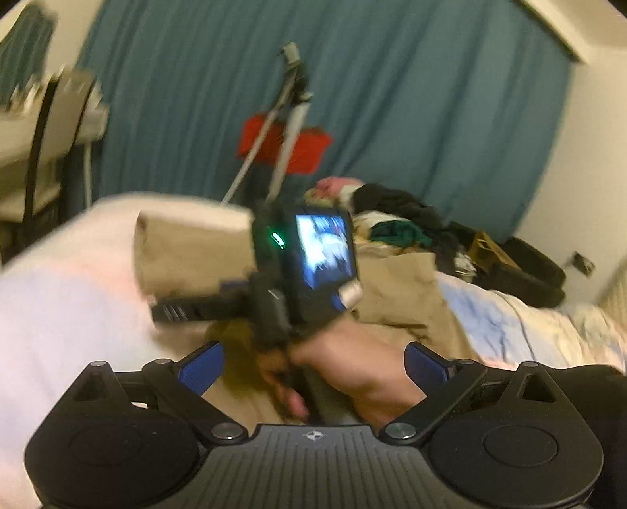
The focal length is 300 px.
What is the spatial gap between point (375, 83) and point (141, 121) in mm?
1272

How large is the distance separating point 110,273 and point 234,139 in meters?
1.308

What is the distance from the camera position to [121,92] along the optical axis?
119.7 centimetres

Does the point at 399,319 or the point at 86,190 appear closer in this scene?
the point at 399,319

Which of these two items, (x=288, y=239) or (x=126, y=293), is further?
(x=126, y=293)

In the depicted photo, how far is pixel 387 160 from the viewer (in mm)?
1508

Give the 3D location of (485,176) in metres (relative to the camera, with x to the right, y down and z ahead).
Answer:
(1.051, -0.496, 1.536)

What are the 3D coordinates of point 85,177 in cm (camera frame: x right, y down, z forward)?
(-130.7, -46.5, 126.3)

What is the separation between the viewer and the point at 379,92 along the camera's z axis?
1363 mm

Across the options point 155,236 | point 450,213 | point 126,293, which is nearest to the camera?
point 126,293

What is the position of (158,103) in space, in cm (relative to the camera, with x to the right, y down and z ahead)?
(-82.8, -82.2, 126.5)

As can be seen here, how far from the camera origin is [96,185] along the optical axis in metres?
1.377

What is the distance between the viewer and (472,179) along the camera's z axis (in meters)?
1.538

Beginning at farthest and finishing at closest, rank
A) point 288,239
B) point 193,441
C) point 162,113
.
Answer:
point 162,113, point 288,239, point 193,441

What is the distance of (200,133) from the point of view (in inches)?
53.67

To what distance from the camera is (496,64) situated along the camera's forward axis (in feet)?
4.040

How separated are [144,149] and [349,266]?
5.232ft

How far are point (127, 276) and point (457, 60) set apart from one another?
182.1 cm

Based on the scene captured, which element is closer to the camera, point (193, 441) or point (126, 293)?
point (193, 441)

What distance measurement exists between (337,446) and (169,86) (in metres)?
1.700

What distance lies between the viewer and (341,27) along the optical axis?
119.9 cm

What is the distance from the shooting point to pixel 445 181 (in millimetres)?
1544

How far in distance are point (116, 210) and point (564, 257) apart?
2.039 meters
